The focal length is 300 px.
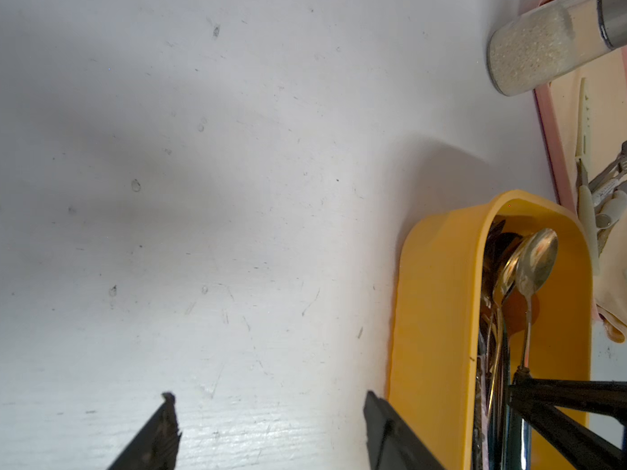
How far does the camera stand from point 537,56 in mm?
294

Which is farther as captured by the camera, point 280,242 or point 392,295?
point 392,295

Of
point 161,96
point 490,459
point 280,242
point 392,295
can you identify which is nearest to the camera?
point 161,96

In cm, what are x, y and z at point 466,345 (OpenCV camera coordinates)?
(8.2, 5.7, 17.8)

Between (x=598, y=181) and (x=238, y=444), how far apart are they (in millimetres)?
539

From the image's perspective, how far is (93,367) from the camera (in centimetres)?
12.3

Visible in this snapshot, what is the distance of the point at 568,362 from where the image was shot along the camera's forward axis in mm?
273

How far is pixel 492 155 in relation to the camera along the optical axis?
32.4 cm

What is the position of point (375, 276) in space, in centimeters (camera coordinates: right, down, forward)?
(4.3, 2.9, 22.8)

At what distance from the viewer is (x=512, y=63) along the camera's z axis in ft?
1.003

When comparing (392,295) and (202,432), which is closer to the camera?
(202,432)

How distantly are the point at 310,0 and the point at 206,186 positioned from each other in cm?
13.8

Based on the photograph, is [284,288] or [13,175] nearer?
[13,175]

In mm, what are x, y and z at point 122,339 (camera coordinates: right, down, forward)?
(-91, 47, 131)

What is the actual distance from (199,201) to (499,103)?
12.59 inches

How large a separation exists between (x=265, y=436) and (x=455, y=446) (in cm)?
10.5

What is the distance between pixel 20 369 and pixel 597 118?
2.078 ft

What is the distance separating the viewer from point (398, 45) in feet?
0.817

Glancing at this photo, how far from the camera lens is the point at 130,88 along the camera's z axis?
13.6 cm

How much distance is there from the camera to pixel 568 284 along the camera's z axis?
28.0 cm

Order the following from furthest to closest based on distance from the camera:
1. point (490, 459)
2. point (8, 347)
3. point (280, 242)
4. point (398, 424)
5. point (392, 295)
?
point (490, 459) → point (392, 295) → point (280, 242) → point (8, 347) → point (398, 424)

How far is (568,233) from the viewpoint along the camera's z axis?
0.874ft

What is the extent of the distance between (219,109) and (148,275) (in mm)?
92
